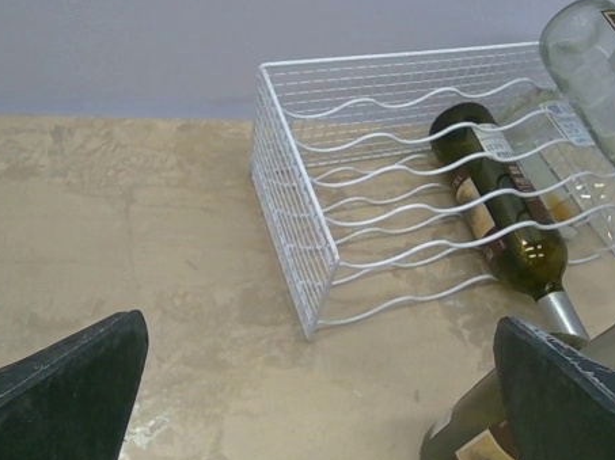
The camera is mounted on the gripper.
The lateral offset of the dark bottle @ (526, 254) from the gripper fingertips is 17.5 cm to the right.
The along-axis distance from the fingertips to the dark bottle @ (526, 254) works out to 27.1 cm.
